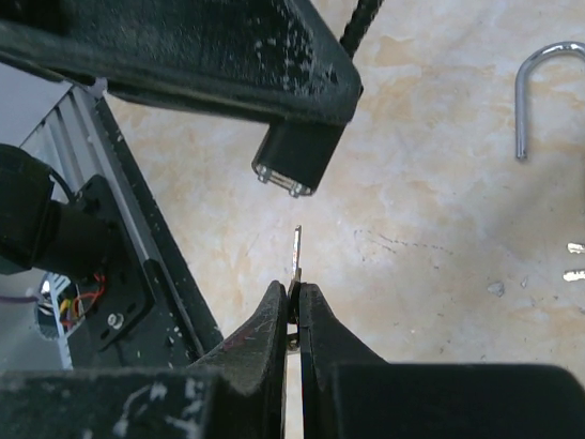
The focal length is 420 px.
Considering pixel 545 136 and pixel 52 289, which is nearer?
pixel 545 136

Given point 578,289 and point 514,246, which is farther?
point 514,246

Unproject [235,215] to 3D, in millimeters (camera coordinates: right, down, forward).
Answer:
(-47, -3, 353)

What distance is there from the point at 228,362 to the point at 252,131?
1.051ft

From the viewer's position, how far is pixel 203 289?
34.1 centimetres

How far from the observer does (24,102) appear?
1.953 ft

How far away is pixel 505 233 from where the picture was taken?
23.5 centimetres

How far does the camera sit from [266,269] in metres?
0.32

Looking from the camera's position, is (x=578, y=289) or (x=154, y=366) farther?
(x=154, y=366)

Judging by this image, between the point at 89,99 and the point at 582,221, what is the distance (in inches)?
23.53

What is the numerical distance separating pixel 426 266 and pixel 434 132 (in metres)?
0.09

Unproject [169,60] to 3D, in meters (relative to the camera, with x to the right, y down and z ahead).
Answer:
(-0.027, -0.035, 0.095)

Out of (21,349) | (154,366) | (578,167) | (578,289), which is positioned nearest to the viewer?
(578,289)

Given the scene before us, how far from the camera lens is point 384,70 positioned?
0.33 m

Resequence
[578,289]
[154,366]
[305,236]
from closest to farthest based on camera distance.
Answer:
[578,289]
[305,236]
[154,366]

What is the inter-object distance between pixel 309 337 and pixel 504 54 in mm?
269

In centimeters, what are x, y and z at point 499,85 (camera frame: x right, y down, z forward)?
(13.6, -8.8, 27.1)

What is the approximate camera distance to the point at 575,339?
0.20m

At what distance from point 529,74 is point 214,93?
0.24m

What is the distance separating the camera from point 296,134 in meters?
0.11

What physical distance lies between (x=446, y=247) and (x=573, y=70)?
0.438 ft

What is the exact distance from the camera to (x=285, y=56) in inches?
3.85

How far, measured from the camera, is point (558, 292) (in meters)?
0.21
